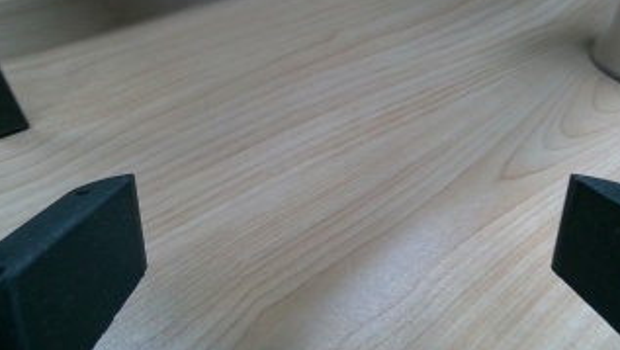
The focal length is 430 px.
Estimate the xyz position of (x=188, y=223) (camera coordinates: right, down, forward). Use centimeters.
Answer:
(-5.6, 2.2, 19.5)

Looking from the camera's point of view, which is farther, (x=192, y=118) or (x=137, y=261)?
(x=192, y=118)

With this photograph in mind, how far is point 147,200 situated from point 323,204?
8.5cm

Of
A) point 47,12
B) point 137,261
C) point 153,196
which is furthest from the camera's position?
point 47,12

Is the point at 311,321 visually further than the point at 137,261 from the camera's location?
Yes

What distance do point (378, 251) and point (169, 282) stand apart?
0.293ft

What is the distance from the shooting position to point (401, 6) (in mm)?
361

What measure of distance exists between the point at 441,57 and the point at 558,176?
0.405 ft

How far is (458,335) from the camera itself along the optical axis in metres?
0.16

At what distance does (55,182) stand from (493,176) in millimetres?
223

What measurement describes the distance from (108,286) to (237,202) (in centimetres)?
12.5

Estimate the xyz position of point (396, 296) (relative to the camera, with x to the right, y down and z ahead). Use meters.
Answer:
(0.035, 0.049, 0.173)

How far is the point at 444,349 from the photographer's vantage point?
15.9 cm

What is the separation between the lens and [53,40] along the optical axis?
0.30 metres

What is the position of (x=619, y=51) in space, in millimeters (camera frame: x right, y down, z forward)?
(209, -83, 286)

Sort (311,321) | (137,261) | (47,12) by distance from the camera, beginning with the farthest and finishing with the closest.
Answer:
(47,12) > (311,321) > (137,261)

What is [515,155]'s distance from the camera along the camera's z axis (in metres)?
0.23

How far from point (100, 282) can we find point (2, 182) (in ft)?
0.57

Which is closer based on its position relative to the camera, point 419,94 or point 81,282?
point 81,282

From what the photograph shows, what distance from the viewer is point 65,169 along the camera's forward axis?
8.49 inches

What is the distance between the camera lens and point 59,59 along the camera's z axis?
0.942ft

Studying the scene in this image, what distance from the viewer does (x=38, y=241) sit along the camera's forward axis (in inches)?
2.56

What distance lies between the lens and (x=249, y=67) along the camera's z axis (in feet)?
0.94
